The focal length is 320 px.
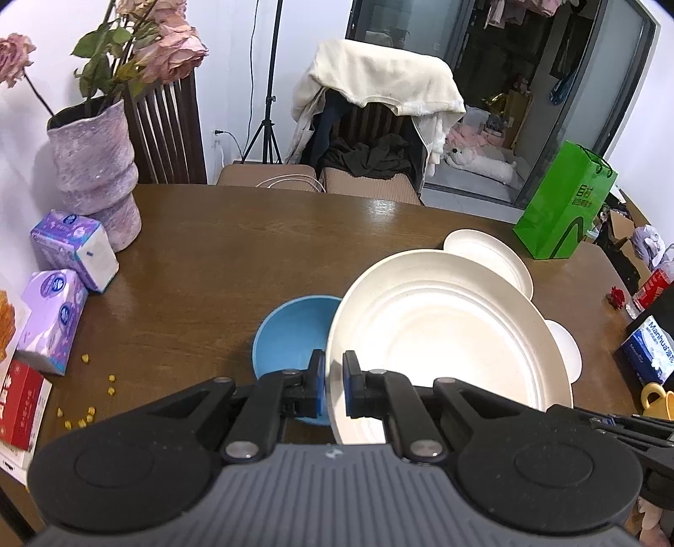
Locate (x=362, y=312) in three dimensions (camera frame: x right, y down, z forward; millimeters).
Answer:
(16, 19, 187)

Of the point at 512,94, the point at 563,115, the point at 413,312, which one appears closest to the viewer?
the point at 413,312

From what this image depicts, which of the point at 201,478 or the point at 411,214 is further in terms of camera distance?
the point at 411,214

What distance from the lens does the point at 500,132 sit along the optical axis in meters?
3.238

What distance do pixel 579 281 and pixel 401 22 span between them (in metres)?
1.710

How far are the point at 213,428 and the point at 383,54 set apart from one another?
1.302 metres

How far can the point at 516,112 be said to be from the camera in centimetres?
302.8

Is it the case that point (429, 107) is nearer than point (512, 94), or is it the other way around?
point (429, 107)

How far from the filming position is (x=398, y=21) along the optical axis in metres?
1.355

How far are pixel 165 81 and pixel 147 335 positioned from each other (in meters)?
0.314

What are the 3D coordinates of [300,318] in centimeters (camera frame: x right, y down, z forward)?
(-4.1, 4.4, 36.2)

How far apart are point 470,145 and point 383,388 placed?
341.1 centimetres

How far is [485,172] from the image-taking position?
8.513ft

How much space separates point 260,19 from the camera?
1053mm

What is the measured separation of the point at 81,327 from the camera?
0.340 m

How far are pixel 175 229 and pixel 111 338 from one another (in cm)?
22.8

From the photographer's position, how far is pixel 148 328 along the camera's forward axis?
0.369 metres

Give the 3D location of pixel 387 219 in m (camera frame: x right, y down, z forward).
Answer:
(0.103, -0.120, 0.610)

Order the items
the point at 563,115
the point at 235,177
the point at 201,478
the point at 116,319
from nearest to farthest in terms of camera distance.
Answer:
1. the point at 201,478
2. the point at 116,319
3. the point at 235,177
4. the point at 563,115

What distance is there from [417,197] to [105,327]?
1.136 meters

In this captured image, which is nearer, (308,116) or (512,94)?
(308,116)

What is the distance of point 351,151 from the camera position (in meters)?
1.202

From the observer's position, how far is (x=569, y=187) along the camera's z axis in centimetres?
50.2
